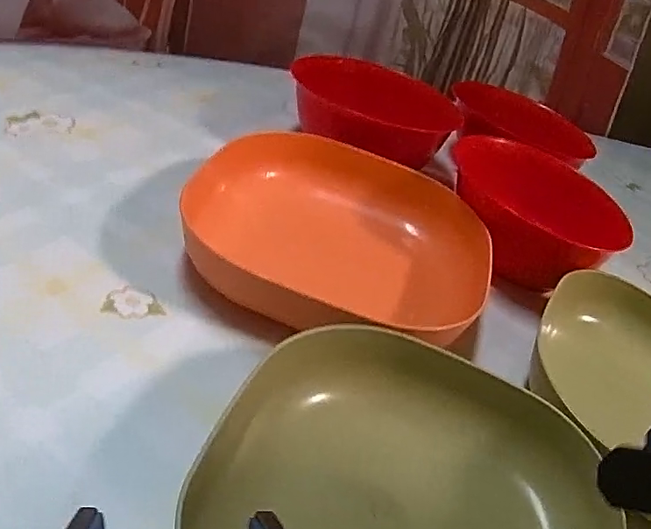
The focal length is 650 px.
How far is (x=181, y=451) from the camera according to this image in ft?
0.73

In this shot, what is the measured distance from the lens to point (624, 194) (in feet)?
1.85

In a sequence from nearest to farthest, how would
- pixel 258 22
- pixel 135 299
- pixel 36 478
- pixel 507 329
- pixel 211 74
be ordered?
pixel 36 478
pixel 135 299
pixel 507 329
pixel 211 74
pixel 258 22

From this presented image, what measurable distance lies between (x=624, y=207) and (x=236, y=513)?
479mm

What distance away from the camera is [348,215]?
0.38 meters

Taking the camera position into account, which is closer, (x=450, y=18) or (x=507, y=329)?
(x=507, y=329)

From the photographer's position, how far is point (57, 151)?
0.37 m

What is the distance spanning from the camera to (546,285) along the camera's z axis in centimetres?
36.5

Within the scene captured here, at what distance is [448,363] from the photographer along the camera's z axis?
0.24 meters

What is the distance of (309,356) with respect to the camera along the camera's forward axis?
0.23 metres

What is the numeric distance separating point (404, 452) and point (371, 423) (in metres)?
0.02

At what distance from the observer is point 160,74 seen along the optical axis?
1.658 ft

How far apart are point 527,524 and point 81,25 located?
60.5 centimetres

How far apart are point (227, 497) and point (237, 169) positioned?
20.6 centimetres

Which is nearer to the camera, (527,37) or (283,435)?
(283,435)

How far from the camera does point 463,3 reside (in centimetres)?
65.7

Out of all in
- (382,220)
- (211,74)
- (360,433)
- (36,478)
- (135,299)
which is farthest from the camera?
(211,74)

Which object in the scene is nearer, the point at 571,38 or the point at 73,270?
the point at 73,270

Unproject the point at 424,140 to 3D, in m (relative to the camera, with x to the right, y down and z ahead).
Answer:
(0.062, -0.076, 0.397)

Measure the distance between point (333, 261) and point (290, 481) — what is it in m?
0.15

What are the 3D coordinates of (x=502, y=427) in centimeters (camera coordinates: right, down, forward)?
(6.9, 5.9, 23.8)

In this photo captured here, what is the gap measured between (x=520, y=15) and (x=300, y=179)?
43.7 cm

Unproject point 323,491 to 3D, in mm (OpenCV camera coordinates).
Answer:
(1, 74, 206)
